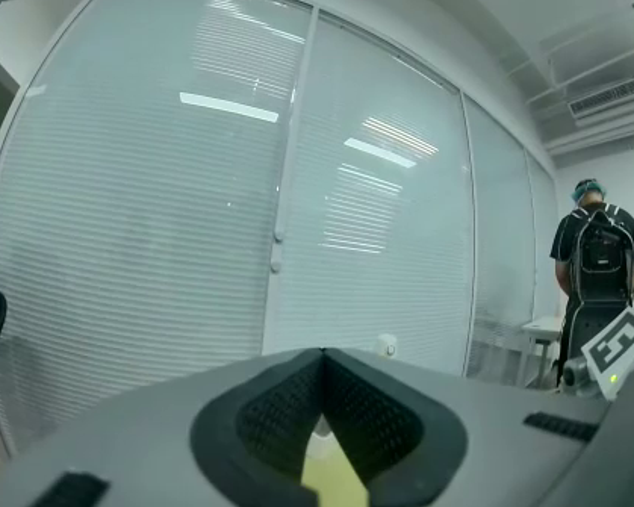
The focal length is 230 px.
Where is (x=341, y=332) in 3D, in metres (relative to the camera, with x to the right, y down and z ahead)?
(0.084, 0.276, 0.776)

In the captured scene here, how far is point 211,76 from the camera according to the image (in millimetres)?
612

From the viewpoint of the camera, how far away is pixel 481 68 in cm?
135.7

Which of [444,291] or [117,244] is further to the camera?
[444,291]

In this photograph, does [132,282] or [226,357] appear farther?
[226,357]

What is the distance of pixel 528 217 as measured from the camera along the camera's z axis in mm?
1449

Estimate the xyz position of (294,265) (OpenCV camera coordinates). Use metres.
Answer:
(-0.072, 0.039, 0.720)

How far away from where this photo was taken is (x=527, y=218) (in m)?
1.43

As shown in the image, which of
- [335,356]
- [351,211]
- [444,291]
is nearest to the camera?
[335,356]

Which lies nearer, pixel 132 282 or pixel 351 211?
pixel 132 282

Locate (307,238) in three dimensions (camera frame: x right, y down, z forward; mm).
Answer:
(-30, -49, 738)

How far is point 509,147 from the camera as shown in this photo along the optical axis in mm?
1391

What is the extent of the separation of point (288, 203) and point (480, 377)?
1.47 m

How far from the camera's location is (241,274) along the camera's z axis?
26.05 inches

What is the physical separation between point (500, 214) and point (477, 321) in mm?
709

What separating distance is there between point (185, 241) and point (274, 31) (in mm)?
917

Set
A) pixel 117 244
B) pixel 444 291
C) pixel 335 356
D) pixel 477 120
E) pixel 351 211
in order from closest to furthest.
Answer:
pixel 335 356, pixel 117 244, pixel 351 211, pixel 444 291, pixel 477 120

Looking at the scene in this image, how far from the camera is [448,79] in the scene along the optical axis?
1.08 metres

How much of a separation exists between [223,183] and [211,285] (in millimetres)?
305

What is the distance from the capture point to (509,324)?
1.26 m

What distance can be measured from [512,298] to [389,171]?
1.30m

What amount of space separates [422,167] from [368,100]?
0.39 meters

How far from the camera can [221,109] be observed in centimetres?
63.3
